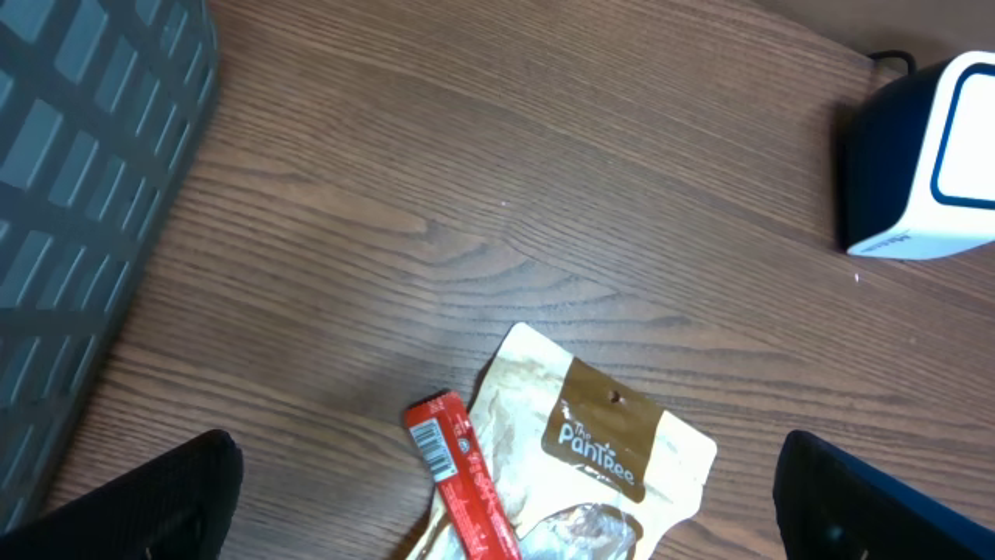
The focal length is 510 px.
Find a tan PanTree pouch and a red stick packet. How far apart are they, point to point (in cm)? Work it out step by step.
Tan PanTree pouch: pixel (599, 461), depth ≈ 28.8 cm
Red stick packet: pixel (437, 420), depth ≈ 28.2 cm
Gap in the image plane ≈ 9.5 cm
Depth gap = 28.8 - 28.2 = 0.6 cm
Distance = sqrt(gap in the image plane^2 + depth gap^2) = sqrt(9.5^2 + 0.6^2) = 9.5 cm
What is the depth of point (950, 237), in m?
0.33
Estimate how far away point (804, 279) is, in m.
0.36
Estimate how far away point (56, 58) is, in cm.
14.7
